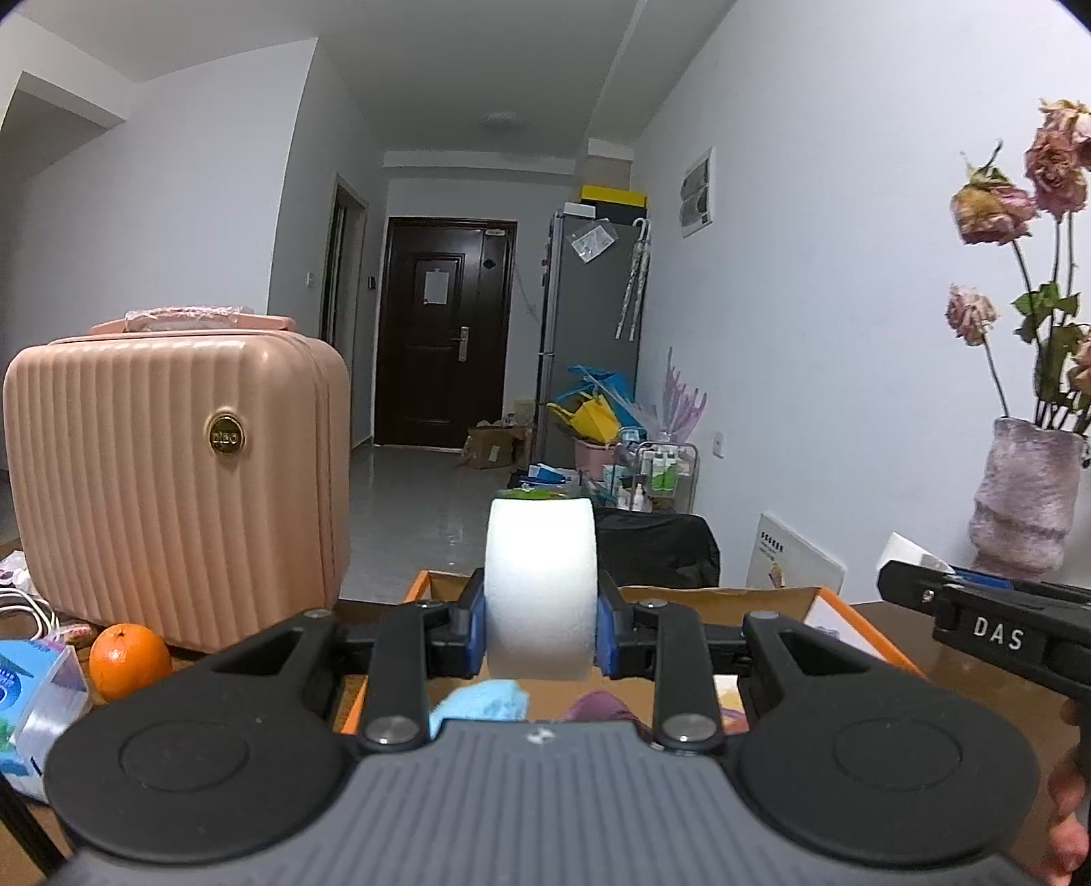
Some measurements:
Does the width of the white foam roll located at (539,546) exceed 62 mm?
[A] Yes
[B] No
B
The pink suitcase located at (179,465) or the white foam roll located at (539,546): which one is nearer the camera?
[A] the white foam roll
[B] the pink suitcase
A
Can u tell how long the white foam roll located at (539,546) is
[A] 93 mm
[B] 14 mm
[C] 50 mm
[D] 27 mm
C
